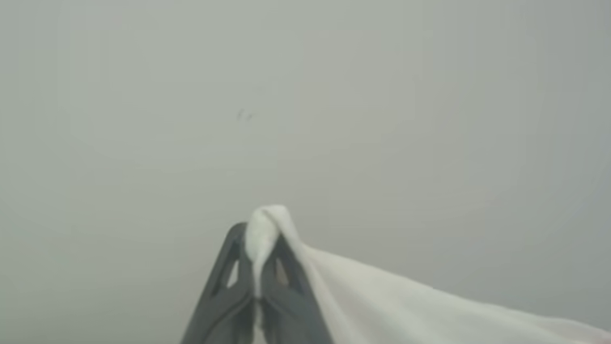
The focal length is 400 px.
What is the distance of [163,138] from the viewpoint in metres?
0.446

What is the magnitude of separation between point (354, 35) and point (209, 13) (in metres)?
0.156

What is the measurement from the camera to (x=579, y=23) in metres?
0.495

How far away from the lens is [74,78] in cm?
41.0

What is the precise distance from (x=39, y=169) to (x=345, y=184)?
0.360 m

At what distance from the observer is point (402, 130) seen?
496mm

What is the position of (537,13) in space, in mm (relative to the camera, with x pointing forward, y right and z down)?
(482, 264, -181)

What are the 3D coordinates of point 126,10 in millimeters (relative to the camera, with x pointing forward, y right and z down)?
(402, -182, -164)

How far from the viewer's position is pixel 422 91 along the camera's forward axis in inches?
19.09

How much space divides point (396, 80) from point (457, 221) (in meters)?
0.213

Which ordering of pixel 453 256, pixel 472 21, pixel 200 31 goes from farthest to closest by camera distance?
pixel 453 256, pixel 472 21, pixel 200 31

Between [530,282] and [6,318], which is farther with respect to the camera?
[530,282]

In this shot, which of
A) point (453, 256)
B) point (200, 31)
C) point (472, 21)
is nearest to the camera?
point (200, 31)

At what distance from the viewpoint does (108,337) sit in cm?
51.2

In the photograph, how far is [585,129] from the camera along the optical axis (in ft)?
1.776

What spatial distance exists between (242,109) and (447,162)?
0.264 metres

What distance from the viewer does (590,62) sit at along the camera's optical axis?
0.513 metres

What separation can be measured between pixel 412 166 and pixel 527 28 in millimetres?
200

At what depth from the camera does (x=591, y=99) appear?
52.9 centimetres

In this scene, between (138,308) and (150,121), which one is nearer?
(150,121)

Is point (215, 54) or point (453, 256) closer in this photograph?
point (215, 54)

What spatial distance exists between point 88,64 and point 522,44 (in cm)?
48.6

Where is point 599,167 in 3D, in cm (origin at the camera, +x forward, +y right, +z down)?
(56.5, 39.8, -0.6)
